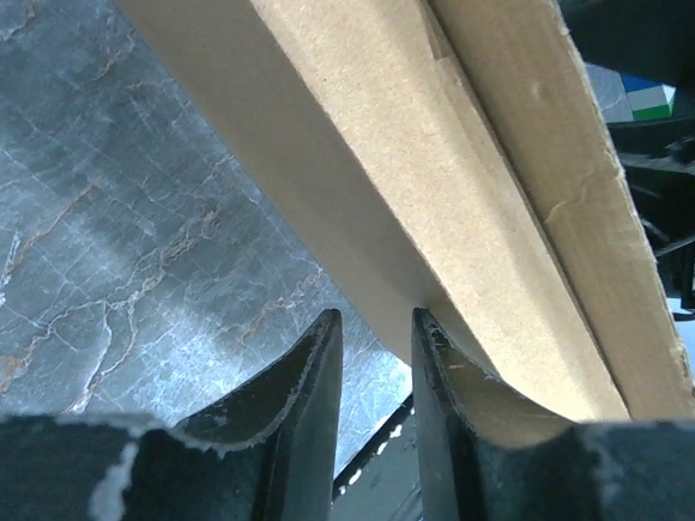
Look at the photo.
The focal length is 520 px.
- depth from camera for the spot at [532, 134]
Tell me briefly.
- 11.7cm from the camera.
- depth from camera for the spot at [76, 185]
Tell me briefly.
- 18.6cm from the camera.
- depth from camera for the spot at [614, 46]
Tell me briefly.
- 20.4cm from the camera.
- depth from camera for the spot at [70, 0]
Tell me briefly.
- 18.3cm from the camera.
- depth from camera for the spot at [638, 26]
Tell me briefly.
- 19.3cm from the camera.
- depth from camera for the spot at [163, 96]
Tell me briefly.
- 20.3cm from the camera.
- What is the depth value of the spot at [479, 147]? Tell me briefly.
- About 11.7cm from the camera.
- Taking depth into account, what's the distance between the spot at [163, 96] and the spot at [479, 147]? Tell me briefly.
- Estimated: 13.7cm.
